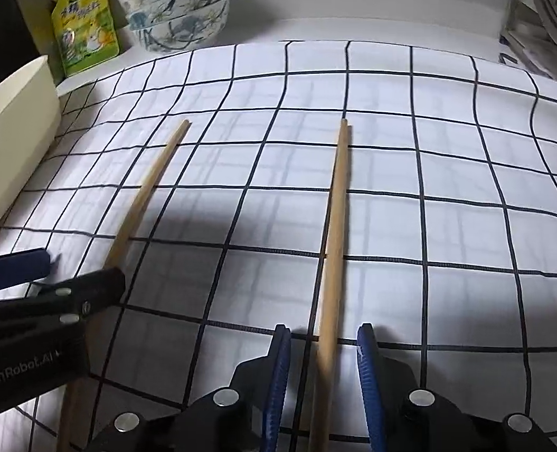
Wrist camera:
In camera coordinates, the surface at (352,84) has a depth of 22.3 centimeters.
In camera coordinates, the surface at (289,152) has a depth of 19.4 centimeters.
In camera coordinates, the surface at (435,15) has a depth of 31.2 centimeters.
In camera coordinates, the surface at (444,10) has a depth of 30.4 centimeters.
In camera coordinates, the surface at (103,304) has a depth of 13.7 centimeters.
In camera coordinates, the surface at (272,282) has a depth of 14.4 centimeters.
